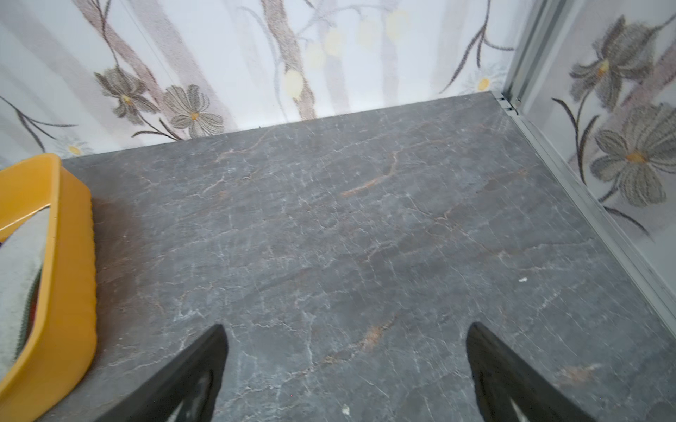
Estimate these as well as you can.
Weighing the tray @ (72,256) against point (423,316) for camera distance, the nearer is point (423,316).
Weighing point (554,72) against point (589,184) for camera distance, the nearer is point (589,184).
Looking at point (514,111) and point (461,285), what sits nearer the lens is point (461,285).
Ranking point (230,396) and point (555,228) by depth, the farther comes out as point (555,228).
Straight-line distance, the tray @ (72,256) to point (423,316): 38.0cm.
